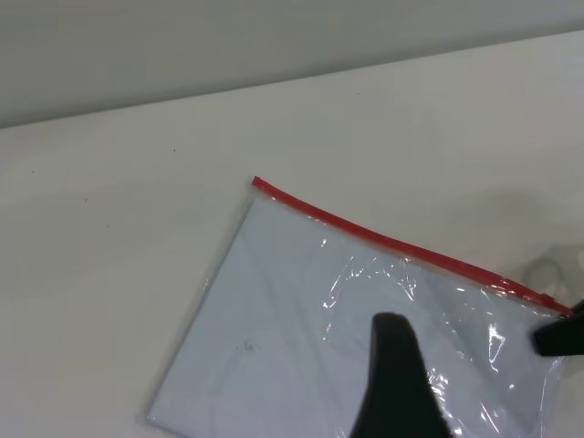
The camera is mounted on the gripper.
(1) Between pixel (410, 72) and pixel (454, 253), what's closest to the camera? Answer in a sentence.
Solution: Pixel (454, 253) is nearer.
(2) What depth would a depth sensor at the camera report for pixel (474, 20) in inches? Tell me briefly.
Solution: Roughly 27.0 inches from the viewpoint.
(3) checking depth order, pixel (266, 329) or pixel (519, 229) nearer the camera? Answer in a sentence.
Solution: Pixel (266, 329) is the nearer one.
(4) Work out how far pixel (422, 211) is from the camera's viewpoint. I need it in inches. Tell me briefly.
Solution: Around 22.7 inches.
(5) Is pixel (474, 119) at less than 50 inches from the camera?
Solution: yes
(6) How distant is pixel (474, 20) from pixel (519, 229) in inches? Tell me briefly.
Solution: Around 10.7 inches, point to point.
